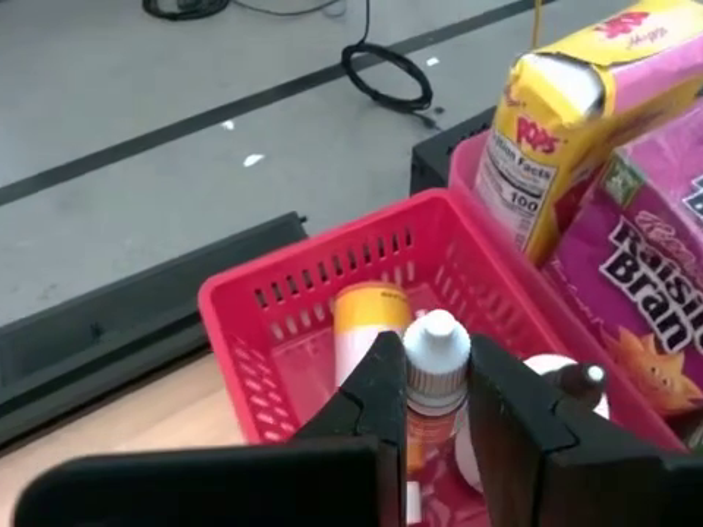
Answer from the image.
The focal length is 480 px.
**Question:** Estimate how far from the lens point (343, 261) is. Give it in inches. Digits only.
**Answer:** 8.0

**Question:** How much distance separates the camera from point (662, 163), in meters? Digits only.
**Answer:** 0.122

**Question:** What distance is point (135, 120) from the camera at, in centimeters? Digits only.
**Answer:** 149.4

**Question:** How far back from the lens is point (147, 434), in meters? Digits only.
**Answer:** 0.214

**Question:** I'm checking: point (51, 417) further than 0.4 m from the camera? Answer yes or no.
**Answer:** no

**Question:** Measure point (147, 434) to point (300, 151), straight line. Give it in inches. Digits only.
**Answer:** 48.9

